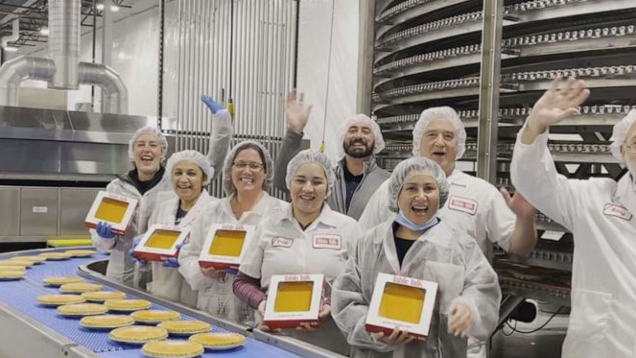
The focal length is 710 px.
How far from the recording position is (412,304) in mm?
1783

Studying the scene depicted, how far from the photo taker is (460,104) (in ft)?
12.4

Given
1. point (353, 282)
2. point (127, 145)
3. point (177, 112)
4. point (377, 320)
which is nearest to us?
point (377, 320)

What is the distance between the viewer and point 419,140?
273 centimetres

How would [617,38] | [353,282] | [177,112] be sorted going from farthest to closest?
[177,112] → [617,38] → [353,282]

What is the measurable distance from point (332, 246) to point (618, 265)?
90 cm

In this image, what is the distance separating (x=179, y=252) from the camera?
8.97 feet

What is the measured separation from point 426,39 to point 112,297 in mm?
2050

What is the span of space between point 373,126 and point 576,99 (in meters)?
1.14

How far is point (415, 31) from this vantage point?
3721 mm

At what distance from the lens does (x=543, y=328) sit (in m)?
6.14

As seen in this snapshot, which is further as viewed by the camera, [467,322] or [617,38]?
[617,38]

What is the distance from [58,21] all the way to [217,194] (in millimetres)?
4537

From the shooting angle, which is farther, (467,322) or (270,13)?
(270,13)

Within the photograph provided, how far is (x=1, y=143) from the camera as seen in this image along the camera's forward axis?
859cm

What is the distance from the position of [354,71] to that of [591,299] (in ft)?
26.0

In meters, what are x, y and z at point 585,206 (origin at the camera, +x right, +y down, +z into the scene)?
(0.76, 0.08, 2.01)

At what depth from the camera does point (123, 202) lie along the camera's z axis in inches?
119

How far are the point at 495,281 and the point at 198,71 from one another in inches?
182

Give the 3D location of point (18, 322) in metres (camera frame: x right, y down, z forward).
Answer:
(-0.89, 0.43, 2.10)

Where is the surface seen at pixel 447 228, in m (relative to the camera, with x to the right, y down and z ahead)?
(0.38, 0.15, 2.07)

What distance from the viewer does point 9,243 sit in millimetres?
8839

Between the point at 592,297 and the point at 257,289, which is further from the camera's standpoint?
the point at 257,289
